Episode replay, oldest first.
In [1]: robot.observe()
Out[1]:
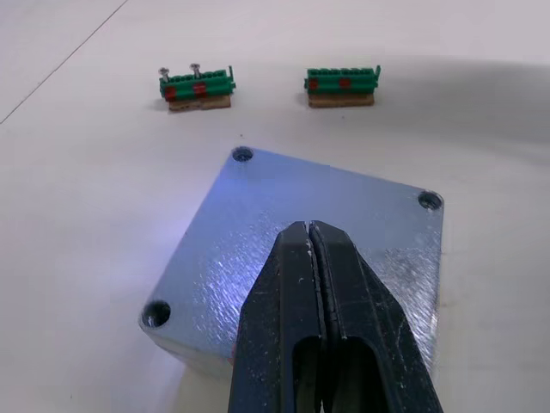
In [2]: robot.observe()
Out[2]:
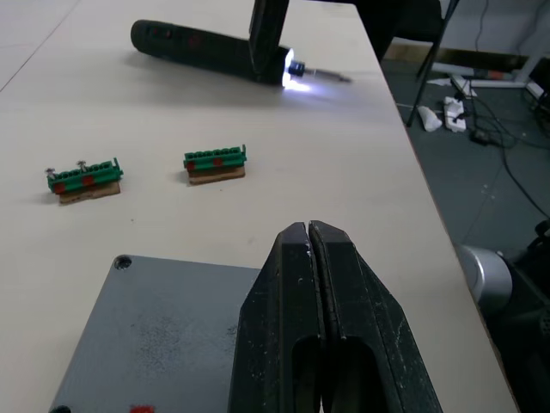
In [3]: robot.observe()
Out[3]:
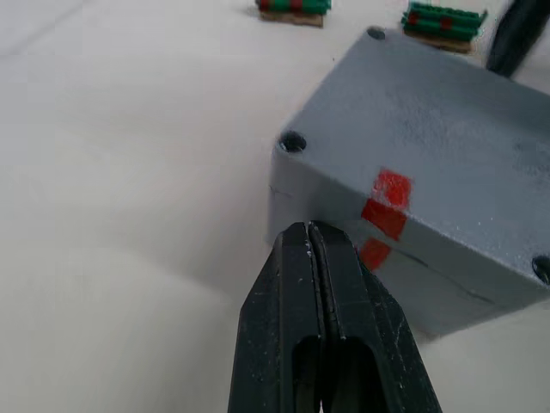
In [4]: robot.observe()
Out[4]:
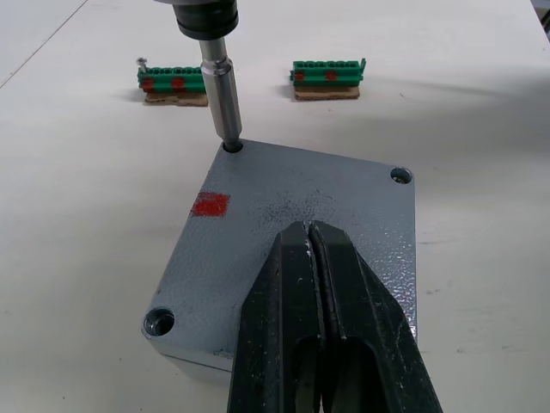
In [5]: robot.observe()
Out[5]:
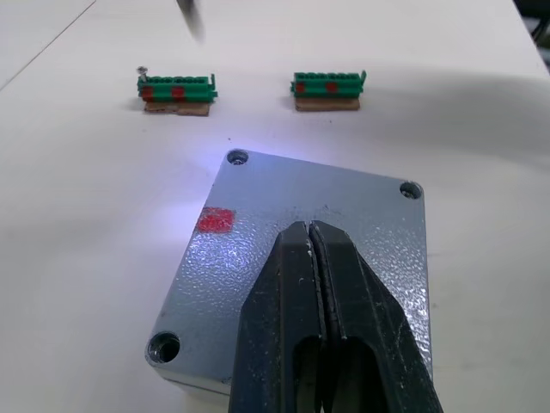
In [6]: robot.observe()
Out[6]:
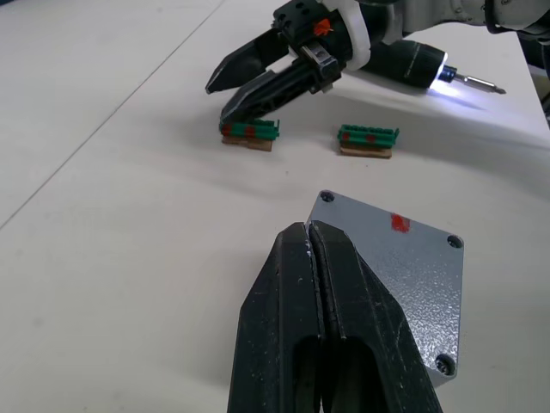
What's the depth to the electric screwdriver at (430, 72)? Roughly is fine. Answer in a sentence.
The electric screwdriver at (430, 72) has a depth from the camera of 0.31 meters.
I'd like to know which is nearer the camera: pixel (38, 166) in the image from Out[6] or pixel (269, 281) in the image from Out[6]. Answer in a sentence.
Depth-wise, of pixel (38, 166) in the image from Out[6] and pixel (269, 281) in the image from Out[6], the nearer is pixel (269, 281) in the image from Out[6].
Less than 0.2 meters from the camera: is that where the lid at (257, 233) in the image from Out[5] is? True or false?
true
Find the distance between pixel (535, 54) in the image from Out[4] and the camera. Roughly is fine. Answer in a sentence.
By my estimate, pixel (535, 54) in the image from Out[4] is 0.25 meters from the camera.
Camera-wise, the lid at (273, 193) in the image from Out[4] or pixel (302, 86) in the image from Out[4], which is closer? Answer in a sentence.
Checking the lid at (273, 193) in the image from Out[4] against pixel (302, 86) in the image from Out[4], the one with less depth is the lid at (273, 193) in the image from Out[4].
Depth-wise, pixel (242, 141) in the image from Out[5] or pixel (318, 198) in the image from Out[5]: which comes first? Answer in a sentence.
Of pixel (242, 141) in the image from Out[5] and pixel (318, 198) in the image from Out[5], nearest the camera position is pixel (318, 198) in the image from Out[5].
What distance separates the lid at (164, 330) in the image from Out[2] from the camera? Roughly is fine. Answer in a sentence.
From the lens, the lid at (164, 330) in the image from Out[2] is about 0.13 meters away.
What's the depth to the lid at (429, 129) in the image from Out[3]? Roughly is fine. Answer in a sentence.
Relative to the camera, the lid at (429, 129) in the image from Out[3] sits at a depth of 0.09 meters.
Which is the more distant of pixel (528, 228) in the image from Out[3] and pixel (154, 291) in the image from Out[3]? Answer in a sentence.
Ranking pixel (528, 228) in the image from Out[3] and pixel (154, 291) in the image from Out[3] by depth, the farther comes out as pixel (154, 291) in the image from Out[3].
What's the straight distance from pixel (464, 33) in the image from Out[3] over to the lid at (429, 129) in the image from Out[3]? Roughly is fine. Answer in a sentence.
Measured point to point, pixel (464, 33) in the image from Out[3] and the lid at (429, 129) in the image from Out[3] are 0.16 meters apart.
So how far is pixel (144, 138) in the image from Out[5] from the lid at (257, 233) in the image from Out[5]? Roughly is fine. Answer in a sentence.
In the real scene, pixel (144, 138) in the image from Out[5] and the lid at (257, 233) in the image from Out[5] are separated by 0.12 meters, point to point.
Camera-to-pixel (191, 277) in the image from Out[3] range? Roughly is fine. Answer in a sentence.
In camera coordinates, pixel (191, 277) in the image from Out[3] has a depth of 0.12 meters.
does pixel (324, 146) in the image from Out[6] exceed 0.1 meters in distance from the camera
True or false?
true
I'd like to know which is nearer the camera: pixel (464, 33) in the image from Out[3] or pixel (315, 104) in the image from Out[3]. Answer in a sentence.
Of pixel (464, 33) in the image from Out[3] and pixel (315, 104) in the image from Out[3], the camera is closer to pixel (315, 104) in the image from Out[3].
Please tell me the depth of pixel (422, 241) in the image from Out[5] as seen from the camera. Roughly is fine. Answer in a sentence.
In camera coordinates, pixel (422, 241) in the image from Out[5] has a depth of 0.11 meters.
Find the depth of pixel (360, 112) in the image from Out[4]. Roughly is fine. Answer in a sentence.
The camera is separated from pixel (360, 112) in the image from Out[4] by 0.21 meters.
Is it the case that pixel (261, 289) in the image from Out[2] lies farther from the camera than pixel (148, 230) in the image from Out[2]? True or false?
false
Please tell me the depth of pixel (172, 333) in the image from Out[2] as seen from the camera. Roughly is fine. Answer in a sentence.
Along the camera's viewing axis, pixel (172, 333) in the image from Out[2] is 0.13 meters out.
